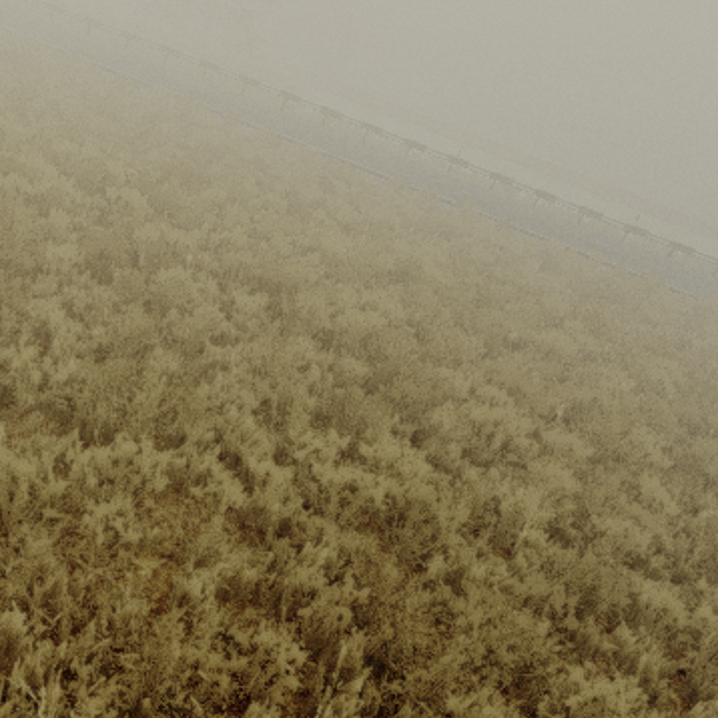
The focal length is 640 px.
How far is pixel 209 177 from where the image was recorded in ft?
40.8

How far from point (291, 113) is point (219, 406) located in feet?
87.9

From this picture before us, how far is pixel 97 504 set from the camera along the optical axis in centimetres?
430

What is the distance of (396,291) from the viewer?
421 inches

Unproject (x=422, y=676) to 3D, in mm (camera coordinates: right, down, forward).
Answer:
(330, 1869, 4233)

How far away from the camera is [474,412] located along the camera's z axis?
7.43 meters

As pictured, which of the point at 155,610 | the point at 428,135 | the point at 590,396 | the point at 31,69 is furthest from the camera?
the point at 428,135

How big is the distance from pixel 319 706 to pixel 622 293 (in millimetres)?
15520

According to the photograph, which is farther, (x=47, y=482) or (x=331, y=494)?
(x=331, y=494)

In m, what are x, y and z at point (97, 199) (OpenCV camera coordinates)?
(-4.05, -2.47, 9.20)

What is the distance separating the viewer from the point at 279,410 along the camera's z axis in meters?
6.61

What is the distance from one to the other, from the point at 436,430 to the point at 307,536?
8.39 feet

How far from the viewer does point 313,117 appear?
3022 centimetres

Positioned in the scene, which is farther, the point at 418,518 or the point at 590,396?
the point at 590,396

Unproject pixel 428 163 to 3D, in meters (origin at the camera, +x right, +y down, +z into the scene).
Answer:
(3.23, -9.64, 31.27)

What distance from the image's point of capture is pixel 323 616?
448cm

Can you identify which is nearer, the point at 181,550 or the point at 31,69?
the point at 181,550

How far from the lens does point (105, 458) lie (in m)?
4.47

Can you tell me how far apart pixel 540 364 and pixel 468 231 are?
742cm

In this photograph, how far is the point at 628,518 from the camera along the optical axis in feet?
23.9

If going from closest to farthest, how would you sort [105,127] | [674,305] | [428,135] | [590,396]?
[590,396], [105,127], [674,305], [428,135]
